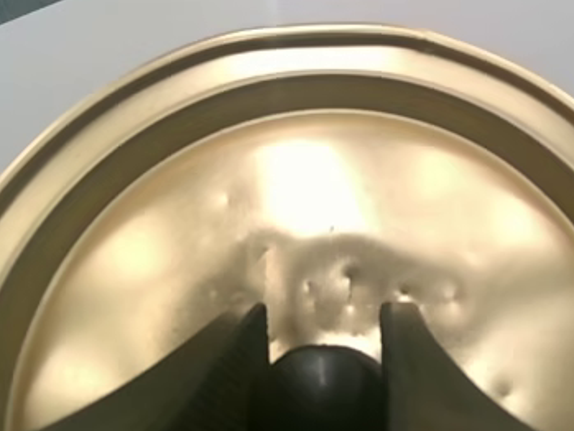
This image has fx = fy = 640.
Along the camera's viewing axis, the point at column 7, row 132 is 0.345 meters out.
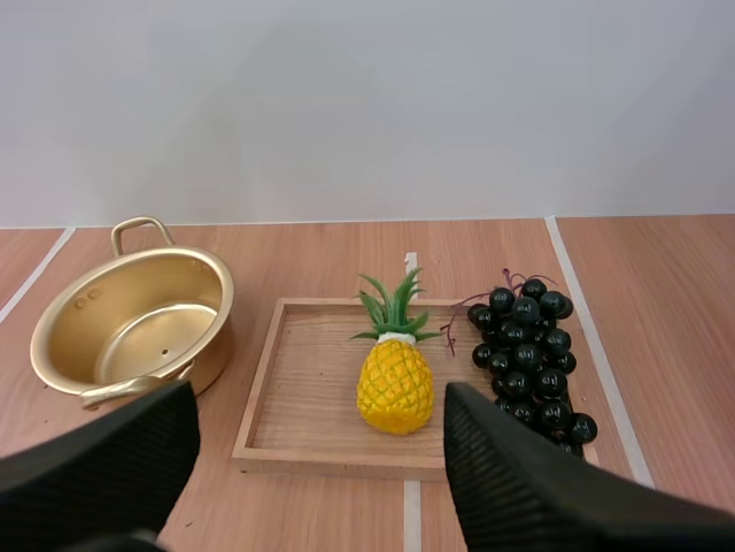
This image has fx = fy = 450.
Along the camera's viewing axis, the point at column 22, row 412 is 0.395 meters out.
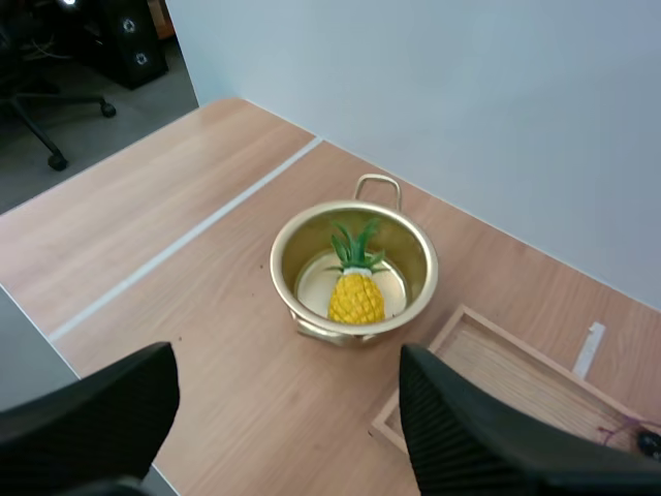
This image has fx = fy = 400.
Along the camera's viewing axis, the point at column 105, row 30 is 1.775 meters out.
